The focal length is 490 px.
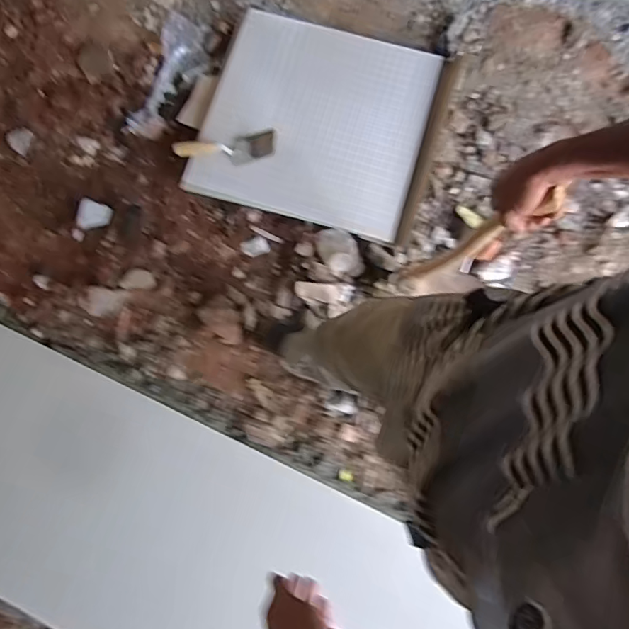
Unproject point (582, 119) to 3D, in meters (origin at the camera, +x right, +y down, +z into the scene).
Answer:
(0.747, -0.549, 1.384)

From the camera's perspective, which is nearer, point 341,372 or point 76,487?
point 341,372

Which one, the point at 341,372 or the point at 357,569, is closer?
the point at 341,372

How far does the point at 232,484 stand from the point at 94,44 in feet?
4.58

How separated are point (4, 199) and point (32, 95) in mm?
328

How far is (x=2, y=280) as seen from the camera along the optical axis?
4.312ft

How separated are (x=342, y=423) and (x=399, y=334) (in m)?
0.71

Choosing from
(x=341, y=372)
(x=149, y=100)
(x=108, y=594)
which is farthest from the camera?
(x=149, y=100)

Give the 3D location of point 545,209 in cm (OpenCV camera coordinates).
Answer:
(27.9, -13.0, 60.6)

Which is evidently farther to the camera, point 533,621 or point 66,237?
point 66,237

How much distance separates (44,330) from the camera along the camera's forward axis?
130.5 centimetres

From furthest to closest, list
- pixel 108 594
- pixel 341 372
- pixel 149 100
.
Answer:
1. pixel 149 100
2. pixel 108 594
3. pixel 341 372

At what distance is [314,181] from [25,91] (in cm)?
91.8

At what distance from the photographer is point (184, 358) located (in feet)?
4.34

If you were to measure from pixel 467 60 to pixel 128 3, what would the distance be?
1.03 m

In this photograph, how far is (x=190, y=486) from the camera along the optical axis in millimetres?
1434

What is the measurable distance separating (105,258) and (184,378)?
1.341 ft

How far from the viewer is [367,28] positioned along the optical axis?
1432 millimetres

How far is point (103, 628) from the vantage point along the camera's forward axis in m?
1.23

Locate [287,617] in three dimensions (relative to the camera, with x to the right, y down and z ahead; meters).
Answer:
(-0.033, 0.351, 0.591)

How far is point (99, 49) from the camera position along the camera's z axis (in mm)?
1435

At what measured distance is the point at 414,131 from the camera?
1.37 m

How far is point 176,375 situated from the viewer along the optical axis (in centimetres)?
131.2
